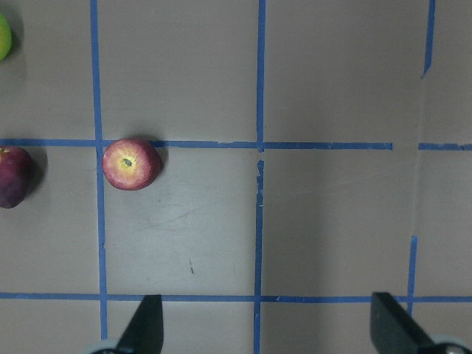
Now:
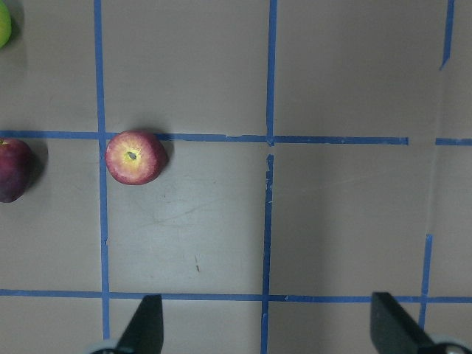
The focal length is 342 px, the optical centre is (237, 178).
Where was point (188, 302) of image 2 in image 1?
[183, 304]
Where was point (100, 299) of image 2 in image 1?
[98, 301]
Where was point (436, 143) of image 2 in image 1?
[419, 148]
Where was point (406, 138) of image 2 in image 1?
[390, 143]
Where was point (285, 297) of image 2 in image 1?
[277, 298]
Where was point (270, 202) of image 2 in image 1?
[261, 206]
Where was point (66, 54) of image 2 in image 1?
[65, 66]
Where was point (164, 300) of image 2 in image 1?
[162, 301]
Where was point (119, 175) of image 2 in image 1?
[116, 181]
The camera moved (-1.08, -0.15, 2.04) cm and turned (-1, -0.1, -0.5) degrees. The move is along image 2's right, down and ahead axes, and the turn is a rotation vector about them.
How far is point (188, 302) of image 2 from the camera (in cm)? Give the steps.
Match in image 1: (183, 304)
Lens distortion: small
Without the rotation = (183, 304) rotated by (1, 0.1, 0.5) degrees = (183, 297)
Shift in x = 183 - 188 = -5 px, too small to triangulate
Estimated depth ~ 51.6 cm
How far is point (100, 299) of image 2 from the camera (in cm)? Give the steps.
Match in image 1: (98, 301)
Lens distortion: small
Without the rotation = (98, 301) rotated by (1, 0.1, 0.5) degrees = (98, 293)
Shift in y = 293 - 299 = -6 px, too small to triangulate
Estimated depth ~ 51.5 cm
